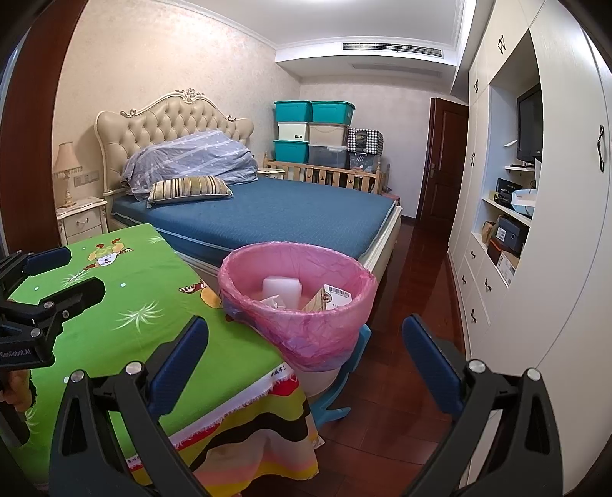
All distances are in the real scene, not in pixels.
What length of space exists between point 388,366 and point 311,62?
3.991 meters

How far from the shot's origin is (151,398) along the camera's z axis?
5.5cm

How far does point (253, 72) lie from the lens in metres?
2.631

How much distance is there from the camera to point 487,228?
4.110ft

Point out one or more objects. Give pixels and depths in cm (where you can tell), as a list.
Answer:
- blue stool (326, 401)
- blue cover (276, 214): 118.5 cm
- green-clothed table (160, 306): 28.3 cm
- small cardboard box (331, 296): 34.1 cm
- white block (281, 289): 42.5 cm
- nightstand (82, 220)

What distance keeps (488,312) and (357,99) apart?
381.5cm

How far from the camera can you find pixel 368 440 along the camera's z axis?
0.638 m

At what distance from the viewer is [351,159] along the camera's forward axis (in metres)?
3.036

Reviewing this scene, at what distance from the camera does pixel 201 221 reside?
102.1 cm

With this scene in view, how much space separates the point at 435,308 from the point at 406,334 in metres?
1.693

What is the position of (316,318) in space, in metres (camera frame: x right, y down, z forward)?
(0.013, 0.081, 0.267)

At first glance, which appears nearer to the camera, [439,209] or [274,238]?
[274,238]

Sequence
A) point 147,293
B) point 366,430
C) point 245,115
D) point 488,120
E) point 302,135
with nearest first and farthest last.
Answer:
point 147,293 → point 366,430 → point 488,120 → point 245,115 → point 302,135

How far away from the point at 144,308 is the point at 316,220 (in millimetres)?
950

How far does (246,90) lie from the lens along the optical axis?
265.7 cm

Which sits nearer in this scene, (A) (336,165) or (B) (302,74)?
(A) (336,165)

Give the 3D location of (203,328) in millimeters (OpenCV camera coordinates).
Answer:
(-50, 39, 104)

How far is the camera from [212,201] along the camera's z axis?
4.454 ft
